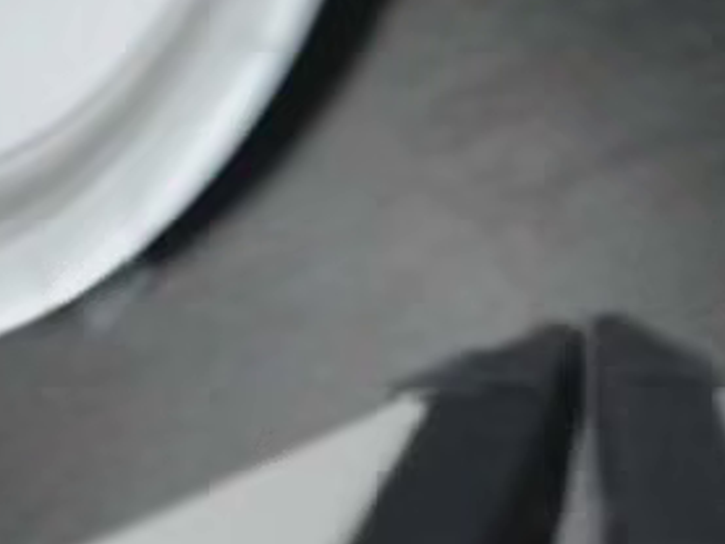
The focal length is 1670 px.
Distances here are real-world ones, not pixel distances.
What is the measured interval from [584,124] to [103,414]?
4.18 inches

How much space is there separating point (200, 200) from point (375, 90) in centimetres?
3.9

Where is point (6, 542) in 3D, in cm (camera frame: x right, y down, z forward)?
(-6.6, 5.0, 31.5)

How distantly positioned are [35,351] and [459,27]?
4.03 inches

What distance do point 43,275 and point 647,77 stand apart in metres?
0.11

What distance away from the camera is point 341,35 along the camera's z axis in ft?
0.87

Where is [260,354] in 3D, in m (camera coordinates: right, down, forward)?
(-0.017, 0.014, 0.278)

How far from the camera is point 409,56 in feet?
0.85

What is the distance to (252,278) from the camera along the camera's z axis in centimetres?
27.8

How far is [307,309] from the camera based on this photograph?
27.2 cm

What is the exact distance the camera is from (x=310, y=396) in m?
0.27

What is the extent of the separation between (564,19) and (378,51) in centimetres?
3.2

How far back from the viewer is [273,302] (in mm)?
276

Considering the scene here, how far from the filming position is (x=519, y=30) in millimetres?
249

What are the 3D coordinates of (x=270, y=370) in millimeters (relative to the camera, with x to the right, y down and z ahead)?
(-15, 16, 276)

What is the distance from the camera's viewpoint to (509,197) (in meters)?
0.25

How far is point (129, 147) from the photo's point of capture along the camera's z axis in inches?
10.92

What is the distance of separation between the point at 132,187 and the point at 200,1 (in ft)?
0.10
